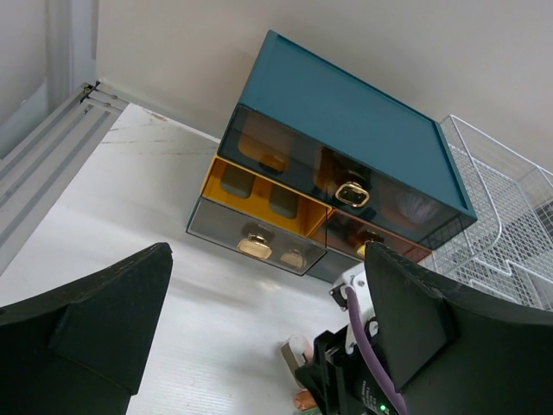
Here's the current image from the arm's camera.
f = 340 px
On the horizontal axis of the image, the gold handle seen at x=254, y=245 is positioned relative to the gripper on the left.
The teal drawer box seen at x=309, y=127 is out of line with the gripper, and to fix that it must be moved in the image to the left.
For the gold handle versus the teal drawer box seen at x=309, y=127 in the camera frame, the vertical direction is down.
